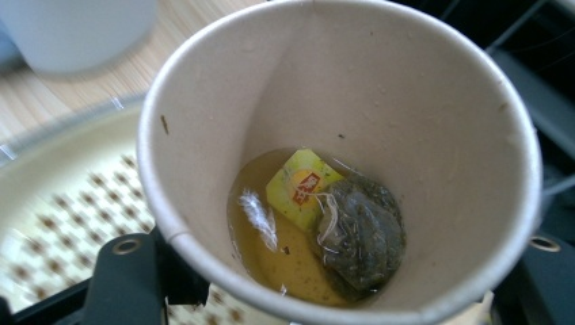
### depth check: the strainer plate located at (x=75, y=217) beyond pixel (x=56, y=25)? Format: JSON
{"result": false}

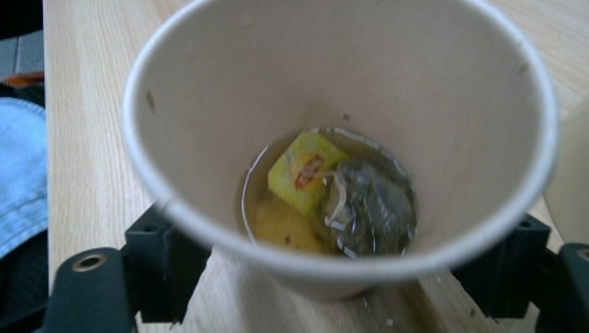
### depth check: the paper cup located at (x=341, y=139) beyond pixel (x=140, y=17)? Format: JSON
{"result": false}

